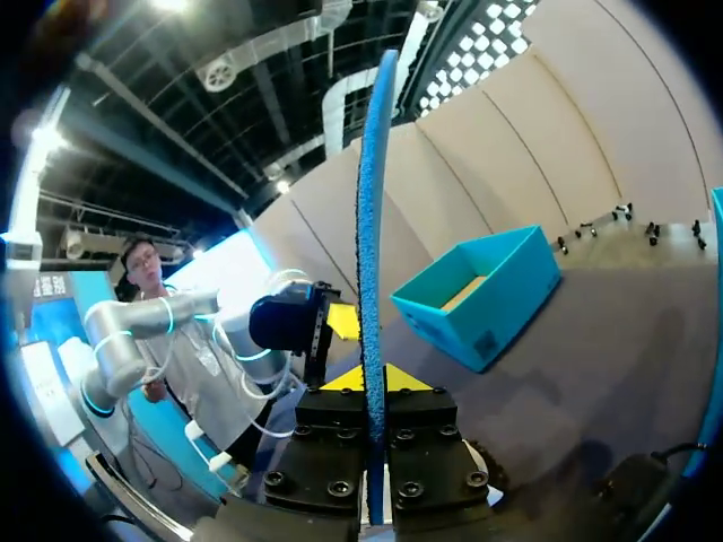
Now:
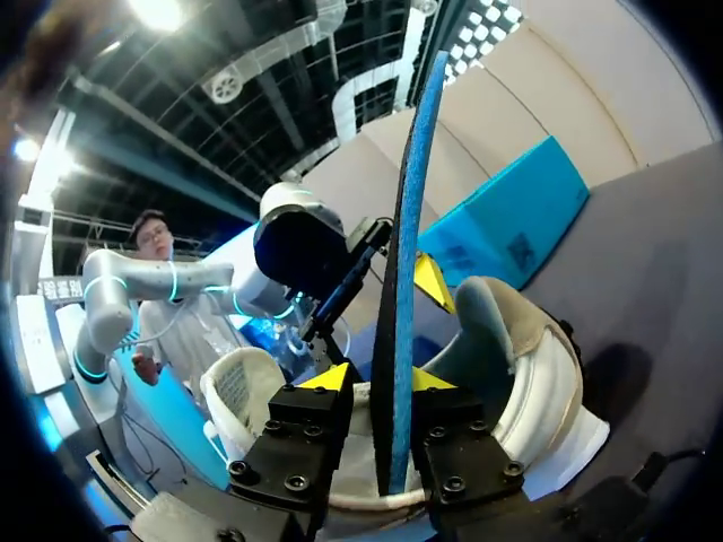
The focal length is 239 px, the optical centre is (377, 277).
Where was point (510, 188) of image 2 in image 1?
[486, 292]
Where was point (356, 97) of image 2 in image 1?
[347, 96]
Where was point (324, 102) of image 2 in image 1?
[315, 97]
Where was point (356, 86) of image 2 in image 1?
[349, 84]
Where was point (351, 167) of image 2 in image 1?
[337, 179]
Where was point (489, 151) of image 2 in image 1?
[475, 172]
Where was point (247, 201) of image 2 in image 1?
[229, 192]
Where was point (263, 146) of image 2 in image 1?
[249, 137]
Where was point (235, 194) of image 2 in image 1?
[217, 184]
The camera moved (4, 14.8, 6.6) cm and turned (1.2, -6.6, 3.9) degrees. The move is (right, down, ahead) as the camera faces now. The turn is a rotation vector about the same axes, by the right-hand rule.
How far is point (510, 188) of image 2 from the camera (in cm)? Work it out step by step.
Same point in image 1: (486, 292)
Lens distortion: too large to triangulate
Estimated depth ~ 28.6 cm
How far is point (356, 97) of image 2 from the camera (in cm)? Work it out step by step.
Same point in image 1: (347, 96)
Lens distortion: too large to triangulate
Estimated depth ~ 429.0 cm
